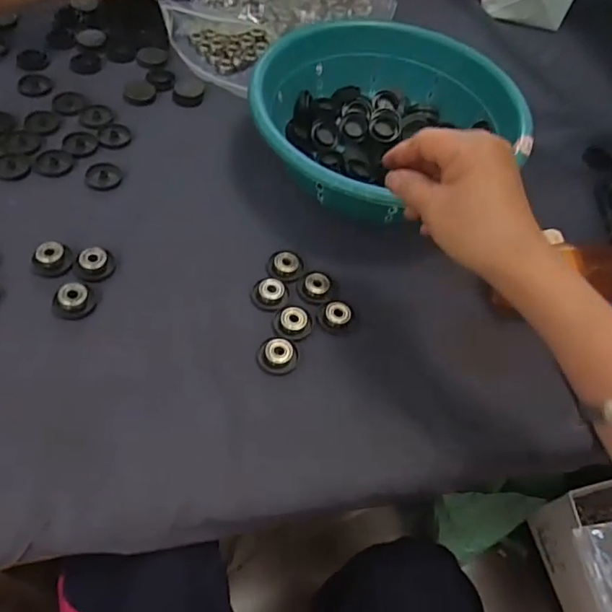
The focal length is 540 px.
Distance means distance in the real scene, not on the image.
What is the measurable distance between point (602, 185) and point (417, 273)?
274mm

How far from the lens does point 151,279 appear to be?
454 mm

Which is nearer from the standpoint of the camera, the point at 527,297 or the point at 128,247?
the point at 527,297

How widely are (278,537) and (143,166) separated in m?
0.569

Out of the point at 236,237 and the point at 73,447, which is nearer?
the point at 73,447

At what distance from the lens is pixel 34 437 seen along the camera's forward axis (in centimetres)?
35.6

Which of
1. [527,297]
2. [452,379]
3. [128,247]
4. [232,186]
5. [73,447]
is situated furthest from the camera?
[232,186]

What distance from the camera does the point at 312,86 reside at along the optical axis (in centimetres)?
59.3

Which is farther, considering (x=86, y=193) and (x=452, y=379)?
(x=86, y=193)

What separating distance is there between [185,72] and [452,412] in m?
0.478

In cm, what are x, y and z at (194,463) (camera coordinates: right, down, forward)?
(-7.7, 10.9, 36.9)

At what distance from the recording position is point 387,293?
0.469m

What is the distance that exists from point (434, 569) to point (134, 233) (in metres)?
0.398

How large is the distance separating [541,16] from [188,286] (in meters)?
0.681

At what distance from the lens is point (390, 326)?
45.2cm

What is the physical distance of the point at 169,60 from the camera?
0.638m

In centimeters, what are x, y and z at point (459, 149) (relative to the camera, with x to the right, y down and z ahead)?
(9.0, -9.2, 31.3)

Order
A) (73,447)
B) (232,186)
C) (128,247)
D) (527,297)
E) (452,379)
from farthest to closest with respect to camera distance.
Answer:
1. (232,186)
2. (128,247)
3. (452,379)
4. (73,447)
5. (527,297)

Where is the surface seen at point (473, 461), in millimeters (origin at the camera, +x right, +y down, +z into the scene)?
(126, 117, 404)

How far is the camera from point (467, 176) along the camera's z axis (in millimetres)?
311

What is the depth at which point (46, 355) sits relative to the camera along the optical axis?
0.399 meters

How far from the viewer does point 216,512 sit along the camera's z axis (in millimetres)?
355

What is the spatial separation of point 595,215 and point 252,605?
0.682 metres
